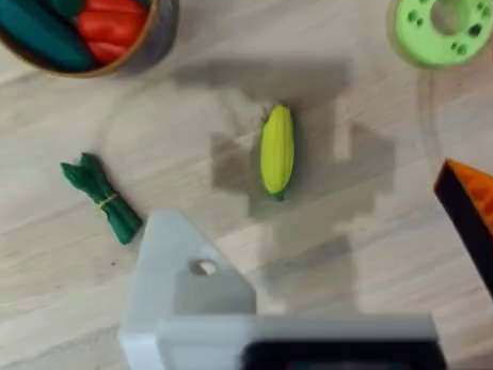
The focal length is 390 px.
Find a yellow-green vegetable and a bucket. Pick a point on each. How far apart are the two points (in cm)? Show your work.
Yellow-green vegetable: pixel (277, 149), depth ≈ 37.3 cm
Bucket: pixel (75, 28), depth ≈ 34.1 cm
Gap across the image ≈ 20.7 cm
Depth gap = 37.3 - 34.1 = 3.2 cm
Total distance = √(gap across the image² + depth gap²) = √(20.7² + 3.2²) = 20.9 cm
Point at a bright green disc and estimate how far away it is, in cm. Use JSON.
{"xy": [445, 19], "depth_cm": 40.4}
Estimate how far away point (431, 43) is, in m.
0.383
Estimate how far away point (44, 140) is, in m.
0.407
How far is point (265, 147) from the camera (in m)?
0.380
